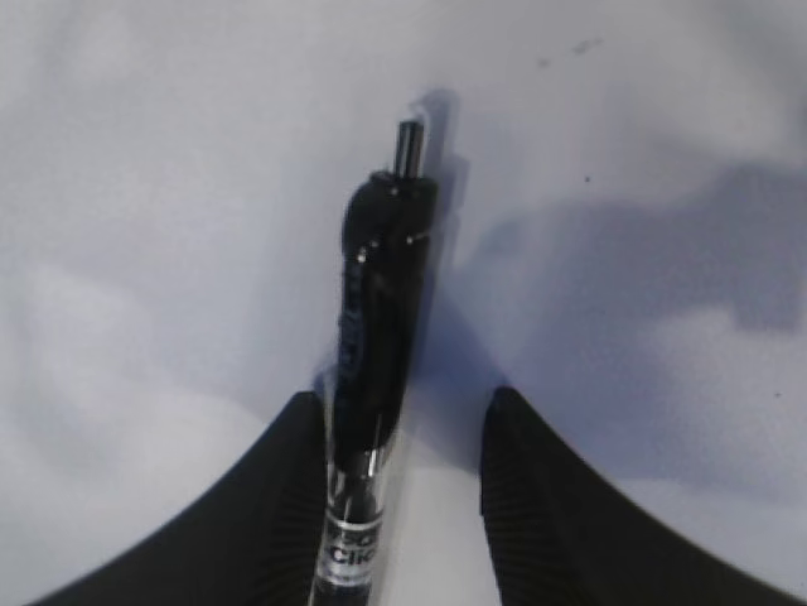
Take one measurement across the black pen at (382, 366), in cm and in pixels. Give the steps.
Physical size ≈ 1.3 cm
Edge pixels: (338, 359), (407, 370)
Size in pixels = √((407 − 338)² + (370 − 359)²) = 70 px
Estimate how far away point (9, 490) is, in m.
0.14
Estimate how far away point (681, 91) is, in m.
0.10
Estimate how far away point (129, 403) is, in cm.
12.9
